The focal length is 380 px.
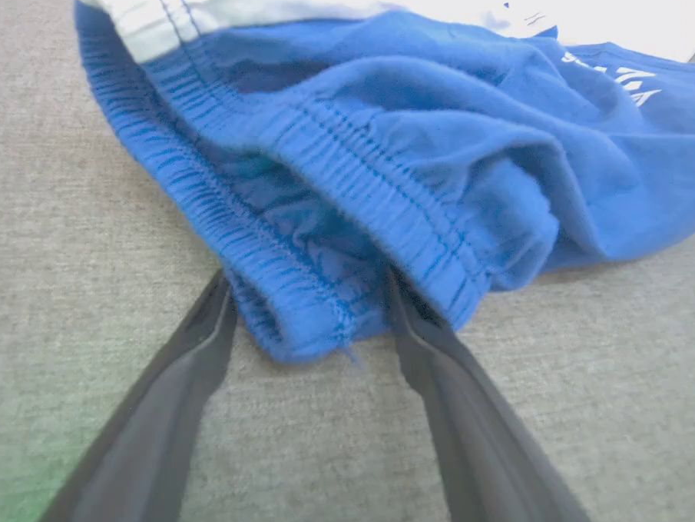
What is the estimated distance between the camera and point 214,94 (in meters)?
0.09

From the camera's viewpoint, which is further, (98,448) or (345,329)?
(345,329)

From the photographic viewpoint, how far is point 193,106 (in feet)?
0.29

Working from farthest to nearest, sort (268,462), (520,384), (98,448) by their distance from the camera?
(520,384) > (268,462) > (98,448)

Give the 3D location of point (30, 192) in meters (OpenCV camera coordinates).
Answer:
(-0.092, -0.020, 0.096)

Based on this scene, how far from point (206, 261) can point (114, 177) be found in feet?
0.14

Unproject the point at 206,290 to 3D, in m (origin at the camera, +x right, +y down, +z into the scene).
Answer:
(-0.035, 0.007, 0.089)

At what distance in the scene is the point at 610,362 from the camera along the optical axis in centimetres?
11.8

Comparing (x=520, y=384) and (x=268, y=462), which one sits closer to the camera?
(x=268, y=462)

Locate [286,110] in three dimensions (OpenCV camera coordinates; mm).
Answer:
(-13, -32, 78)

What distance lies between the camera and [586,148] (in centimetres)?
11.7

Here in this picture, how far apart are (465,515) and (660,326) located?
4.33 inches

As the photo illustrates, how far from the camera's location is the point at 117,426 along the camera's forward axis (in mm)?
59

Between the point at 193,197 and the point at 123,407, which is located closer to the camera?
the point at 123,407

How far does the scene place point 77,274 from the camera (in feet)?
0.28

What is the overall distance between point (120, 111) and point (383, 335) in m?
0.09

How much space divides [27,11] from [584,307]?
10.69 inches

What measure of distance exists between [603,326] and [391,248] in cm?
8.7

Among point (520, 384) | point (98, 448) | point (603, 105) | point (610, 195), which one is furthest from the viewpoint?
point (603, 105)

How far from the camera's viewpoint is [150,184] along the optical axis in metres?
0.11

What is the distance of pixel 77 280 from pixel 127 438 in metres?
0.05

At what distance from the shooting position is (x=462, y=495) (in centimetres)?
6.4

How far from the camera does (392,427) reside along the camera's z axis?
0.293 feet
